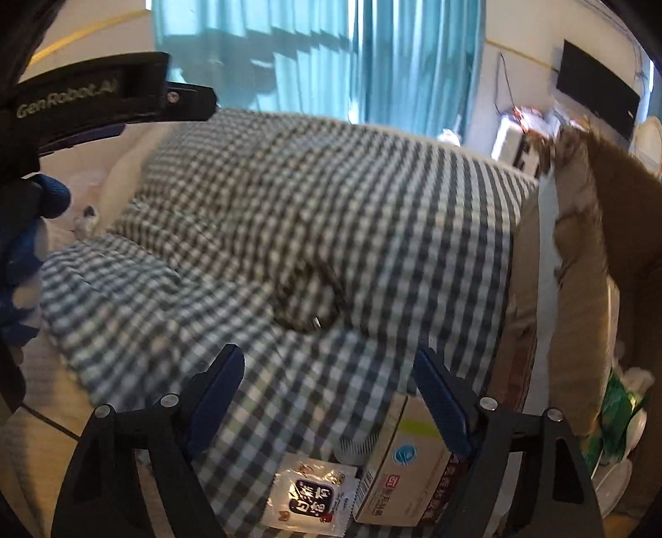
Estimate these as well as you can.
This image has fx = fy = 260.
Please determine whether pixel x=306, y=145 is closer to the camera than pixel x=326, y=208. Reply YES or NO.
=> NO
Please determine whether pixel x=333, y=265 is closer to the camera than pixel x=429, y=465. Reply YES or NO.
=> NO
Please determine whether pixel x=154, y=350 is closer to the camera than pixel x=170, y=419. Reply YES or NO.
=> NO
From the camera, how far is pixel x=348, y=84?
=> Roughly 168.7 cm.
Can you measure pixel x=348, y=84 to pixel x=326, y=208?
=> 197.8 cm
